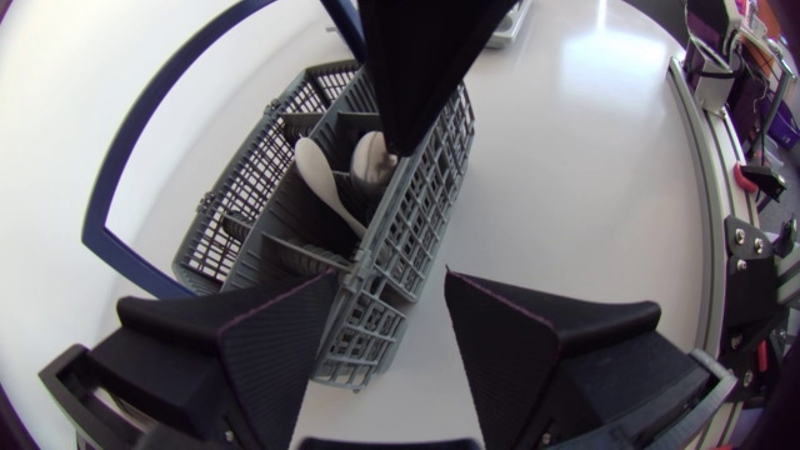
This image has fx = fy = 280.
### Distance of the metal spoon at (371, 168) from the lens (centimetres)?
15.0 cm

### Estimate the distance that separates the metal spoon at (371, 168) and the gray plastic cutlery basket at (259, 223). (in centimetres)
7.5 cm

